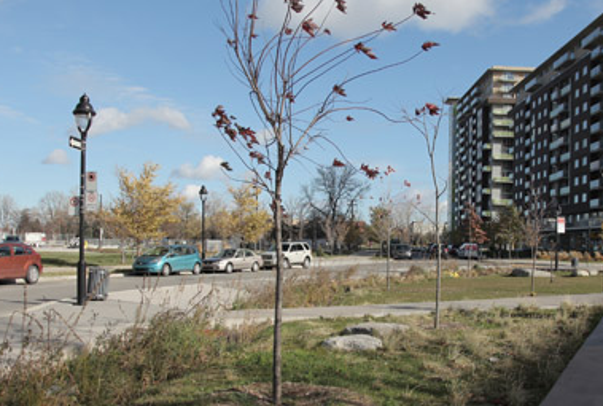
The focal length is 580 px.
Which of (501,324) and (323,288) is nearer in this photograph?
(501,324)

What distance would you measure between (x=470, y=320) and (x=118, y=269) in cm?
2904

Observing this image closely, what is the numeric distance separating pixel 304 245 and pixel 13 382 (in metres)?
36.8

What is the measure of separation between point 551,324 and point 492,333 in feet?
5.82

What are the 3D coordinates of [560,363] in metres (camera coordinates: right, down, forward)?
(3.16, 1.95, 6.70)

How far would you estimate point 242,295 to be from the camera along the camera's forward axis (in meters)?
15.9

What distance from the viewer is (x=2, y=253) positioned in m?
22.4

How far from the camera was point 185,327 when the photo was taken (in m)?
7.21

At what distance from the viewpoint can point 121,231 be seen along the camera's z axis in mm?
46012

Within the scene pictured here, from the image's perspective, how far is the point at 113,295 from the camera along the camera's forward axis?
60.9 feet

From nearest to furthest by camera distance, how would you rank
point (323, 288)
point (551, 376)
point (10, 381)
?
point (10, 381)
point (551, 376)
point (323, 288)

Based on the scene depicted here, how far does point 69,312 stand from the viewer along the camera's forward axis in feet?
45.9

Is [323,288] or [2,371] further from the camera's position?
[323,288]

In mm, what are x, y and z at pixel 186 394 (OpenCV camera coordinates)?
(-1111, 1869, 5672)

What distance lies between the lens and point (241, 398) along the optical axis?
17.4ft

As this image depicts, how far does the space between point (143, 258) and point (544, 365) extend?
26.3m

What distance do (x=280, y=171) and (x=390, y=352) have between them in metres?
3.70

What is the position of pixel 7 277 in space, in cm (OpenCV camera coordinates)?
(-1079, 283, 2247)

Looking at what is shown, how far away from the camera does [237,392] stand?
5.54 m

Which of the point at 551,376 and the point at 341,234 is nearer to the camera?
the point at 551,376

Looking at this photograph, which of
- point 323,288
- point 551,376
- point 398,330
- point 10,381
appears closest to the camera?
point 10,381

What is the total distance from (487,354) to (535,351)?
2.51ft

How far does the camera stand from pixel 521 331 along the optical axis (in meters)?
9.39
